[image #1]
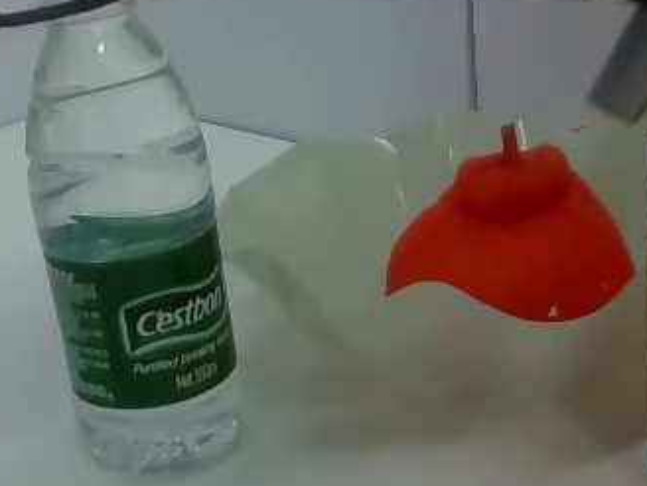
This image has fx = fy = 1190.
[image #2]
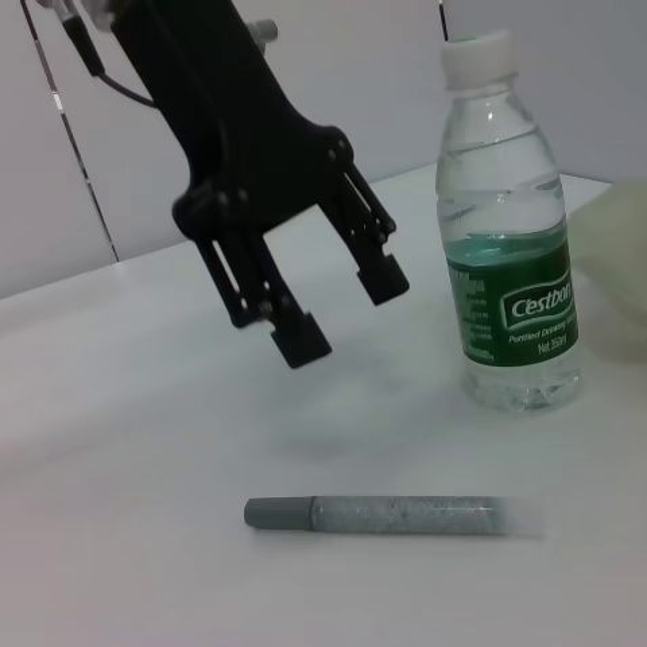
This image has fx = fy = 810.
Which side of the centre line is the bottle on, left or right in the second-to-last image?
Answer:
Left.
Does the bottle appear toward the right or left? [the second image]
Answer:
Right.
